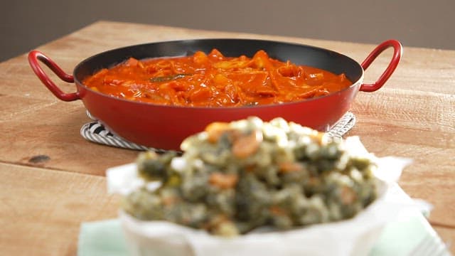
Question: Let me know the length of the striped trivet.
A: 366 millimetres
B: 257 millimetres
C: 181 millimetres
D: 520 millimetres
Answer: B

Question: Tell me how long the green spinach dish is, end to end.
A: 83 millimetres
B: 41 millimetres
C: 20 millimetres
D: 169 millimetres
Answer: D

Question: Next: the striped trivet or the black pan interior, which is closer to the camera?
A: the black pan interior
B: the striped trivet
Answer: B

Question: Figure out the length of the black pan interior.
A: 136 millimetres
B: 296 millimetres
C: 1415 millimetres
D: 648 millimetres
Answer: B

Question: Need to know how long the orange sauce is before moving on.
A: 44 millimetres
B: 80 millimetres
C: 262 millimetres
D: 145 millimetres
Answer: C

